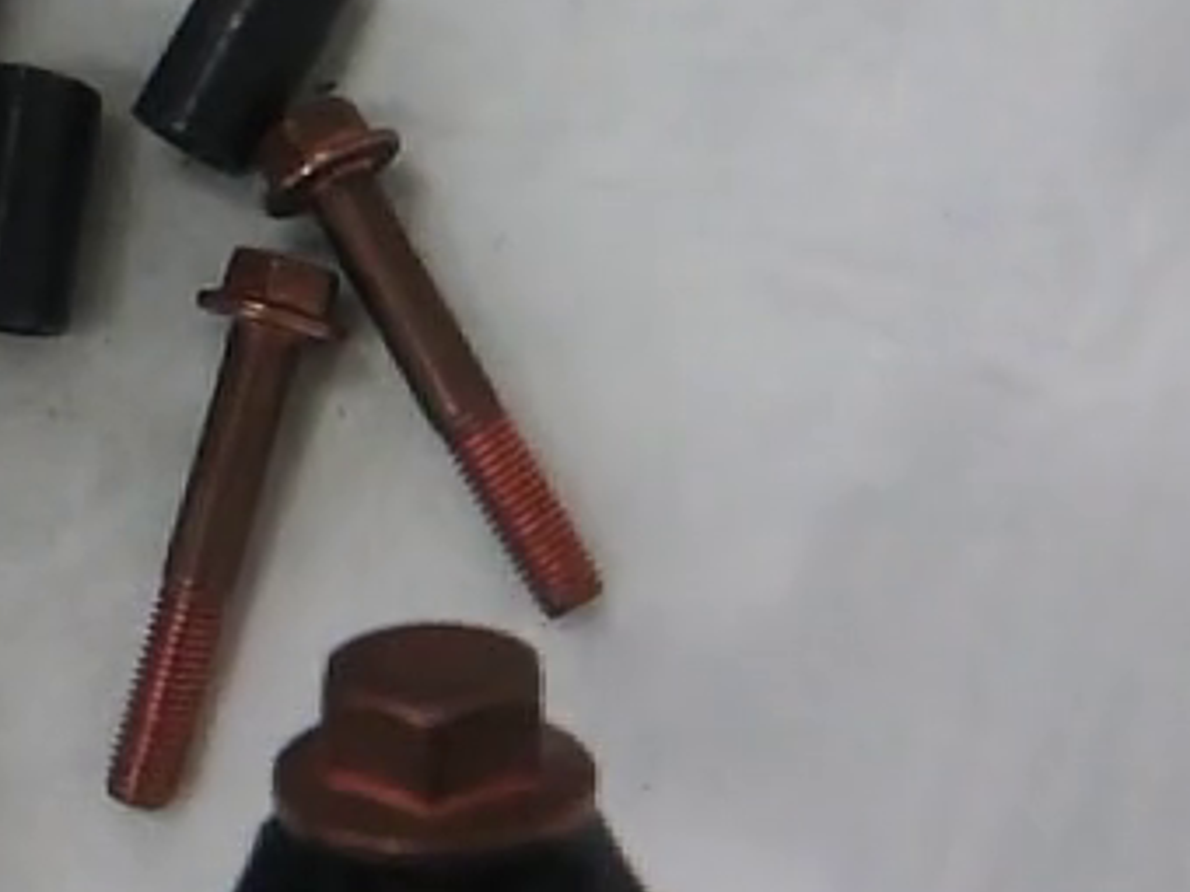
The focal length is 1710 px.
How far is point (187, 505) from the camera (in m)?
0.223
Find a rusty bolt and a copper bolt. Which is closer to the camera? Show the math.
Rusty bolt: pixel (432, 760), depth ~ 9.4 cm
Copper bolt: pixel (278, 299), depth ~ 21.9 cm
Comparison: 9.4 < 21.9
Closer: rusty bolt
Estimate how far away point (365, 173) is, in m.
0.222
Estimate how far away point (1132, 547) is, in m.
0.217
